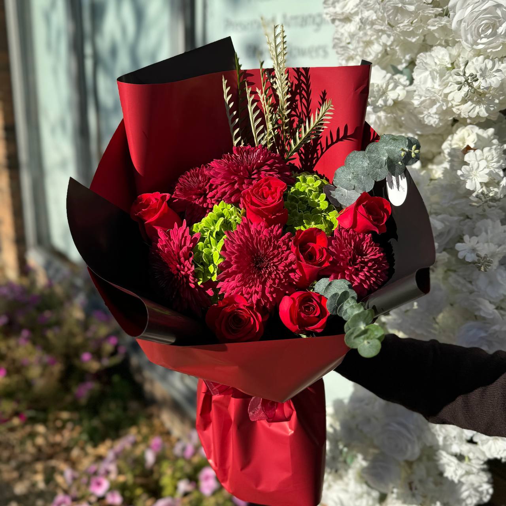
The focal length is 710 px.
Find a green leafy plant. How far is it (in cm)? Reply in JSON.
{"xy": [373, 166], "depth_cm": 87.6}
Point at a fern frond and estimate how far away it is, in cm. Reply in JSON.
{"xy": [280, 76], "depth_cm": 92.9}
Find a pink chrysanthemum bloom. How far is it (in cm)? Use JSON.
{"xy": [179, 269], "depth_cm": 89.2}
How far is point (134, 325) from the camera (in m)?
0.87
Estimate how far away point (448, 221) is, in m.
1.09
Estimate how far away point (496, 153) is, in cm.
103.6
